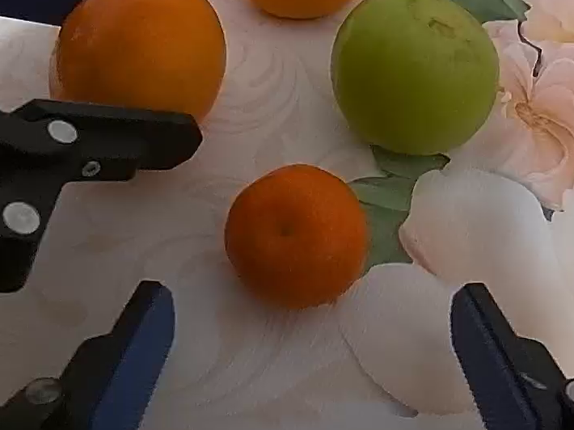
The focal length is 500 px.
- Does the tangerine located at <297, 237> fit in 2 centimetres of space side to side?
- No.
- How far away from the viewer does the green apple located at <415, 71> sit, in centimeters? Round it. Say it as you would aloud.
- Thirteen centimetres.
- If I'm looking through this camera, how far away is the tangerine located at <297, 237>, in centimeters? Round it. Say it as you would aloud.
- Eleven centimetres.
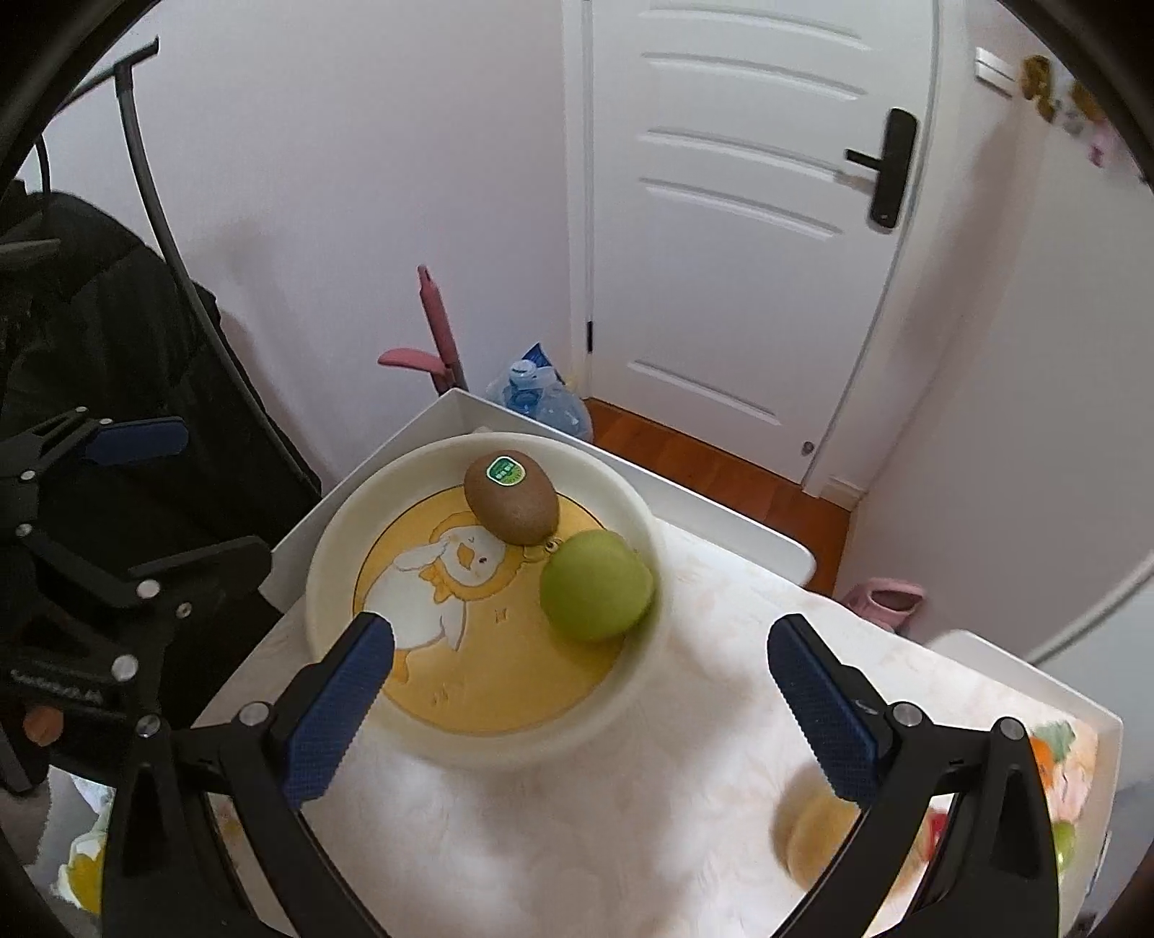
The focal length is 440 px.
- Does the green apple located at <596, 585> fit in 10 centimetres of space side to side?
- Yes.
- How far away from the viewer does the plate located at <338, 534> sit, in centimeters? Round it. Say it as you would aloud.
- Twenty-four centimetres.
- If I'm looking through this camera, how far away is the green apple located at <596, 585>, in centimeters? Round it. Say it as you would aloud.
- Twenty centimetres.
